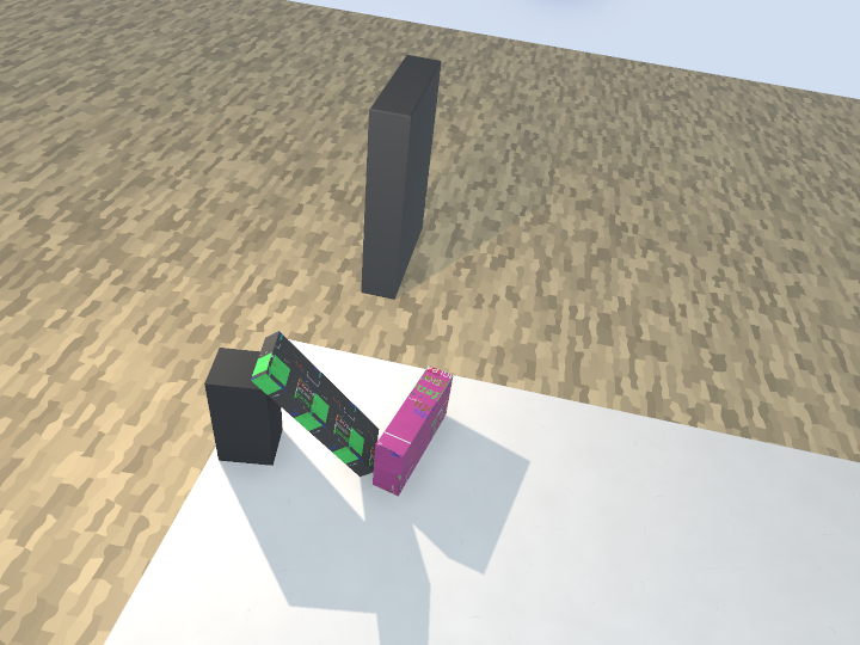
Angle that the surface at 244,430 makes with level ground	90 deg
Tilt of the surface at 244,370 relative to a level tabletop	0 deg
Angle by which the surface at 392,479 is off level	90 deg
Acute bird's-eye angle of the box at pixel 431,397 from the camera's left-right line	66 deg
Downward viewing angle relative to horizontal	41 deg
